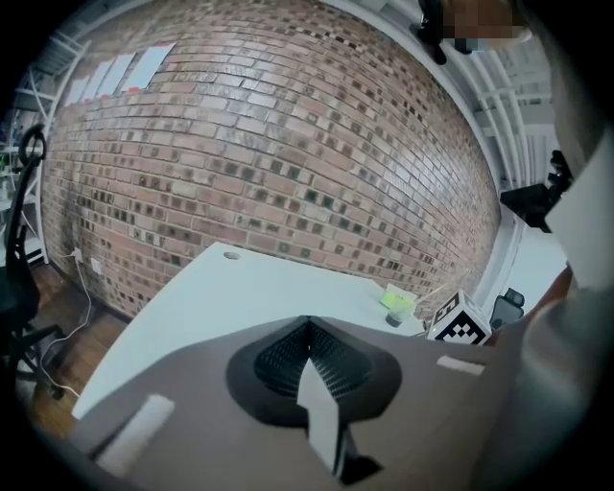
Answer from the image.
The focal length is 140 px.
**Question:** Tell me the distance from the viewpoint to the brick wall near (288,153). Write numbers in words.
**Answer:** Fifty centimetres.

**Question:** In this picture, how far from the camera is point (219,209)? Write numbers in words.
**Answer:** Fifty centimetres.

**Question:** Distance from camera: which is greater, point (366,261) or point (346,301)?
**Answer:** Point (366,261).

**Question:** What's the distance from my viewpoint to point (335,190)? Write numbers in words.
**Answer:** Fifty-eight centimetres.

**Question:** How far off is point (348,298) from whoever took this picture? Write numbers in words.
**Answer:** Forty-seven centimetres.

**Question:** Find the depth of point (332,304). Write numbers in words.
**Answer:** Forty-one centimetres.

